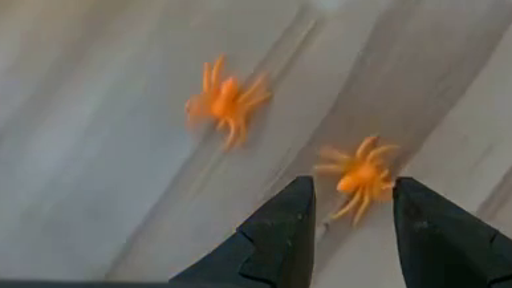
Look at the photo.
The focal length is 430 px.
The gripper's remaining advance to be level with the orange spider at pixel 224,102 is 0.057 m.
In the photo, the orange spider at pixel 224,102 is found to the left of the gripper.
